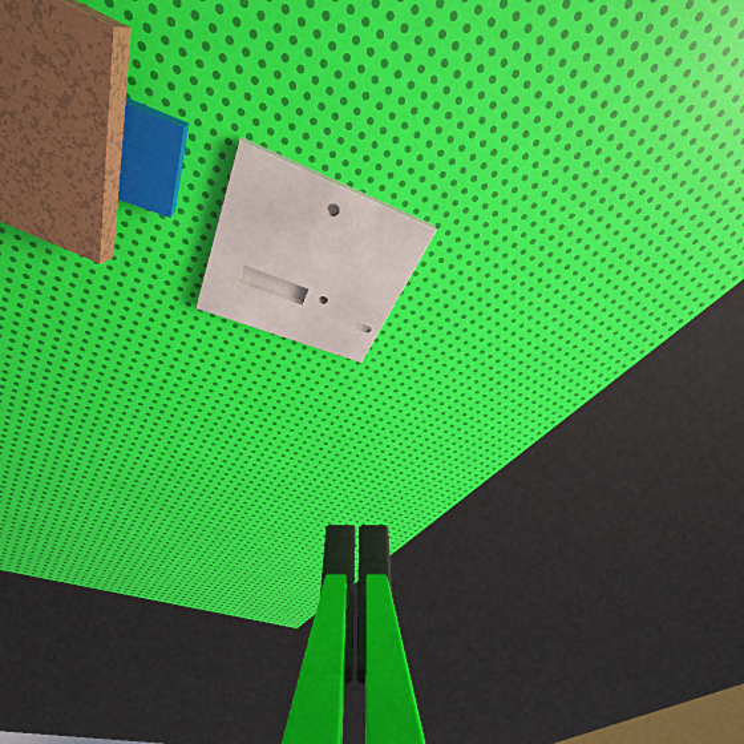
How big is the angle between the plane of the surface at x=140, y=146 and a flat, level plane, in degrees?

0°

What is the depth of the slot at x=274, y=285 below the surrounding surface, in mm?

6 mm

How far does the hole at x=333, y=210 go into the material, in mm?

5 mm

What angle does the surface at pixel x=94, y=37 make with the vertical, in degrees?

79°

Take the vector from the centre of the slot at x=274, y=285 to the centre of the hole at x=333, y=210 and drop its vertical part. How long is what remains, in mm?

69 mm

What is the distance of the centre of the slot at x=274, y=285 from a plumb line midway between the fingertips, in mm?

66 mm

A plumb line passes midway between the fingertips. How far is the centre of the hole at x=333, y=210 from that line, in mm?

17 mm

